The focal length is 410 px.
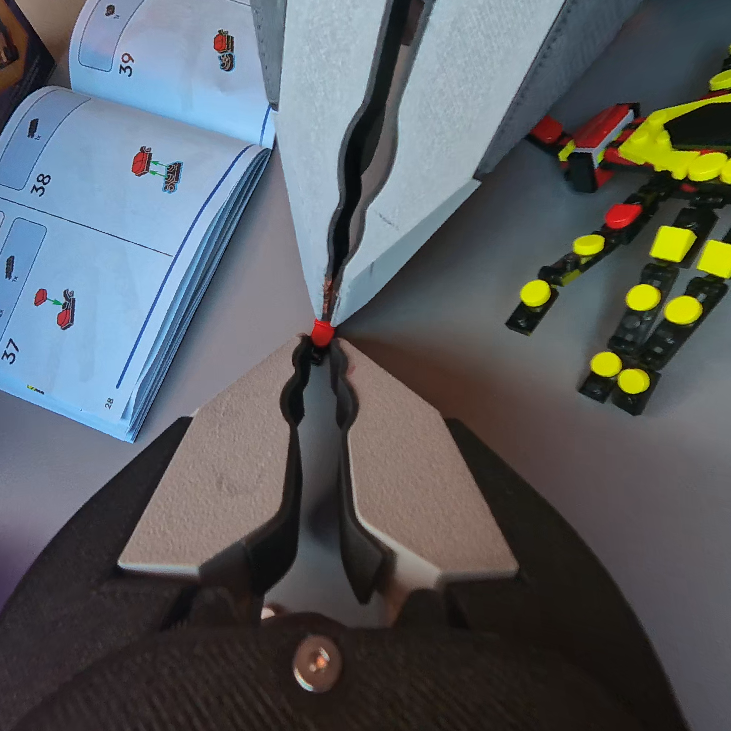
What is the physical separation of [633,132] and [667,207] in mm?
44

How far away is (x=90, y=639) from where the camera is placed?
0.050m

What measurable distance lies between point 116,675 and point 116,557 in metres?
0.020

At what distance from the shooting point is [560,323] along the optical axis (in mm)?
162

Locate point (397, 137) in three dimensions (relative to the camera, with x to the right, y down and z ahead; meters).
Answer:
(0.007, -0.057, 0.106)

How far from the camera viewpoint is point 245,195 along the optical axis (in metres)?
0.168

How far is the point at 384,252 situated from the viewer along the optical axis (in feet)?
0.398

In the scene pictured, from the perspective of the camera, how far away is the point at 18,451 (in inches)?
5.42

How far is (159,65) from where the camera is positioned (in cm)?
17.4

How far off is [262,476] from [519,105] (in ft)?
0.327

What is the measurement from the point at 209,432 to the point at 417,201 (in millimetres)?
80

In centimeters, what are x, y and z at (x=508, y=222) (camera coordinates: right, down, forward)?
(5.5, -5.7, 17.3)

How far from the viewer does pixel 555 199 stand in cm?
17.6

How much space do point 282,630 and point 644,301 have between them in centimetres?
14.4

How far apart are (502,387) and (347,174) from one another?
9.1cm

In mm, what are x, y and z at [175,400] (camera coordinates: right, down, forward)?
(-73, 13, 147)

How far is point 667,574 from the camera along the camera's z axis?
5.52 inches

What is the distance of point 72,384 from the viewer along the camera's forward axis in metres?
0.137
